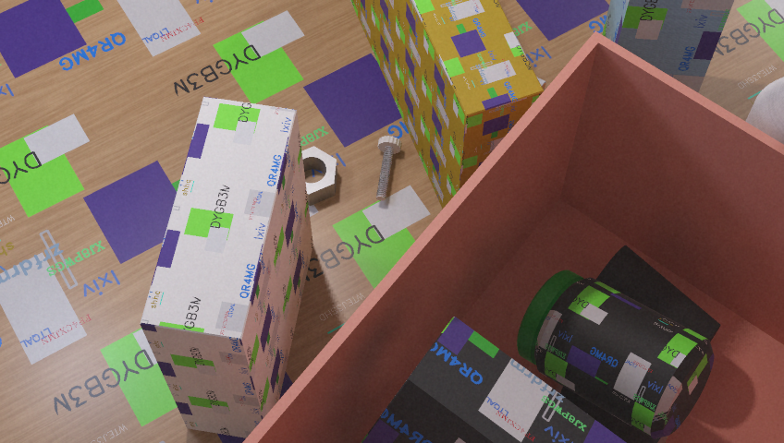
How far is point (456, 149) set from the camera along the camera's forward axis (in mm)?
923

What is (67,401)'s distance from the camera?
0.962 m

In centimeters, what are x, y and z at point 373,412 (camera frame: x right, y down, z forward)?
(-1.3, 13.7, 92.1)

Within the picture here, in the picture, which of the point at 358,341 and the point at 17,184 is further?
the point at 17,184

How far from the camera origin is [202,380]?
0.847m

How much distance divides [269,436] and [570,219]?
0.385 meters

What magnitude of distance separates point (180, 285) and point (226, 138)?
10.6cm

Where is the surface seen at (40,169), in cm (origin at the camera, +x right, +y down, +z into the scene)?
(-28.8, -4.3, 105.2)

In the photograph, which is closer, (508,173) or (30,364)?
(508,173)

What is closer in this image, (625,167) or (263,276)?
(263,276)

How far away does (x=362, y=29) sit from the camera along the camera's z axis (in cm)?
111.6

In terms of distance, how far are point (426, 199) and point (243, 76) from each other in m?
0.195

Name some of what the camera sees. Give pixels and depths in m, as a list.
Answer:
- box [232,267]: 0.789 m

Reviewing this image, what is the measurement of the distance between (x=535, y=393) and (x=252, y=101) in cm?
41.5

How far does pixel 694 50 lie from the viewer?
95.5 centimetres

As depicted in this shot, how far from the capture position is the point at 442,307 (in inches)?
35.86

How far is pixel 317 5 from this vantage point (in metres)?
1.128

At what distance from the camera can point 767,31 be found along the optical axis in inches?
43.91
